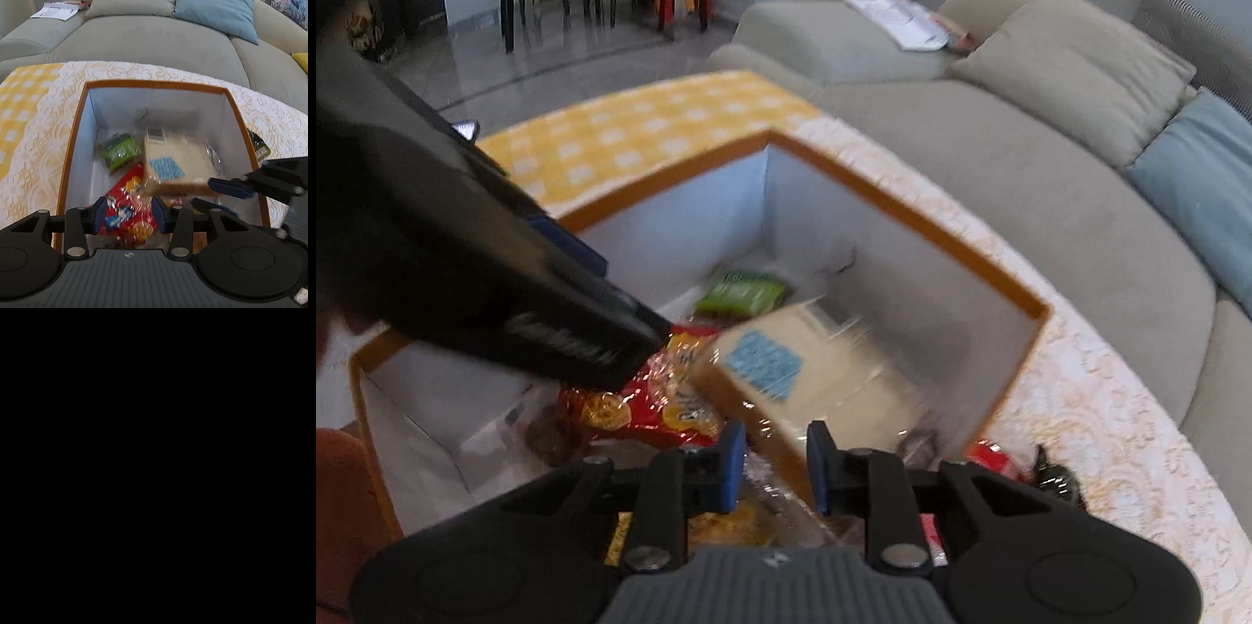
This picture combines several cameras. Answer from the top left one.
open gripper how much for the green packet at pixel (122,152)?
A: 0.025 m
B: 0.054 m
B
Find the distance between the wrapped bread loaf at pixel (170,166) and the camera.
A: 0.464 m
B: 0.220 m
B
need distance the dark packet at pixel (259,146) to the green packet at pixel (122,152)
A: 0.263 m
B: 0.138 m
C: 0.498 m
A
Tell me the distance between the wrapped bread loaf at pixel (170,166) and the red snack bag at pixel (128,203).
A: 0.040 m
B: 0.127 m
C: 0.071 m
C
